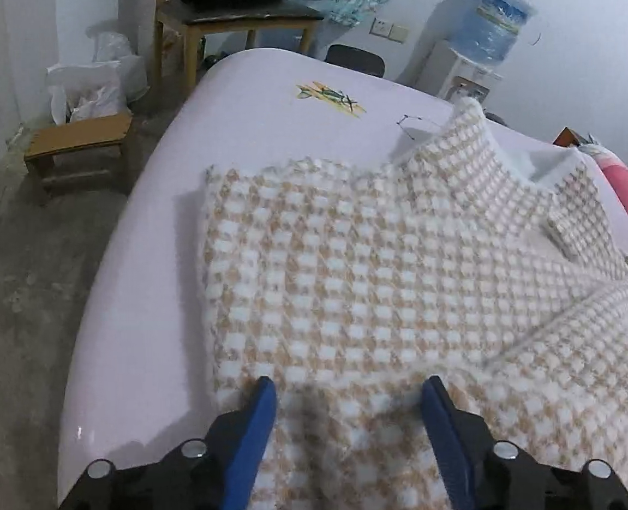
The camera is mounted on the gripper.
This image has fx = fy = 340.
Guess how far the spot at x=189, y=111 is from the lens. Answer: 26 cm from the camera.
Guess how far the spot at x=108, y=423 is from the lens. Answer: 11 cm from the camera.
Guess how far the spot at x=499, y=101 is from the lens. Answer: 135 cm from the camera.
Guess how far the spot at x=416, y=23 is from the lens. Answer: 121 cm from the camera.
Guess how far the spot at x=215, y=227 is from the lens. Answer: 15 cm from the camera.
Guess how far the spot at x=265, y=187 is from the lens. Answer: 16 cm from the camera.
